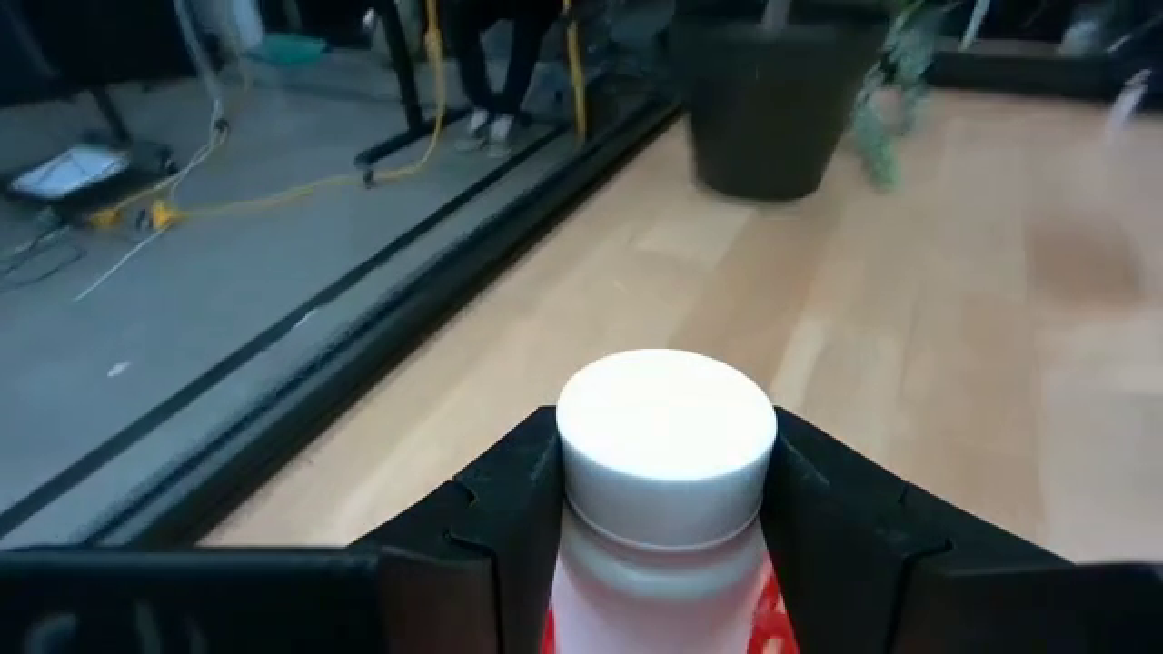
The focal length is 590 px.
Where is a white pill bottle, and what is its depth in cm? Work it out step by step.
Position in the image: (667, 427)
Edge pixels: (567, 500), (758, 504)
Span in pixels = sqrt((758 - 567)^2 + (504 - 500)^2) = 191 px
Physical span: about 2.9 cm
Depth = focal length * physical span / span in pixels = 590 * 2.9 / 191 = 9.0 cm
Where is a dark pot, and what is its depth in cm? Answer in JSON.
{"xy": [769, 82], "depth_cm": 29.6}
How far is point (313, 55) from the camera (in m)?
3.95
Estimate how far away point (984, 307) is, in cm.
26.5
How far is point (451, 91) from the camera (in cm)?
303.4
